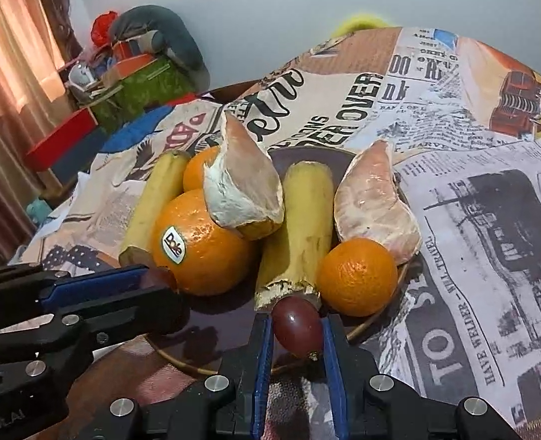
Let me know the depth of the dark plate at column 223, row 323.
A. 24.8 cm
B. 17.4 cm
C. 35.5 cm
B
Could you figure out which of the newspaper-print cloth at column 528, row 228 and the grey cushion at column 182, row 38 is farther away?
A. the newspaper-print cloth
B. the grey cushion
B
Report the depth value at the spot at column 277, row 390.
A. 6.7 cm
B. 13.0 cm
B
Find the distance between the spot at column 99, row 114 and the camera.
A. 669.1 cm
B. 312.2 cm
C. 145.6 cm
C
